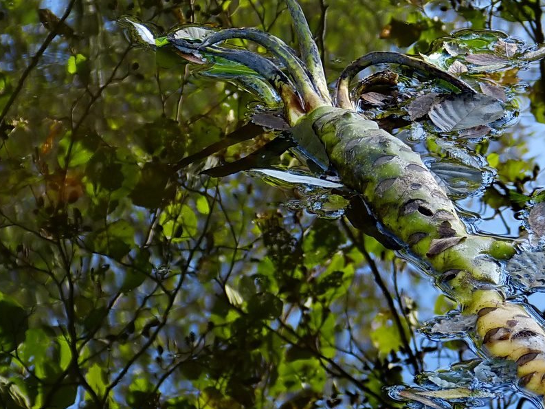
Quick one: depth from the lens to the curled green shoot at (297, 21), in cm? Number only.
122.9
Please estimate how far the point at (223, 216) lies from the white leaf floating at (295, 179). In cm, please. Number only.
8.1
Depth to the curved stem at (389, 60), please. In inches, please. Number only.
45.4
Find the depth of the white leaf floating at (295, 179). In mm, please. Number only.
1028
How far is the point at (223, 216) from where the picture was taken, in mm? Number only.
1070
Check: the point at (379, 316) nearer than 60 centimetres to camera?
No.
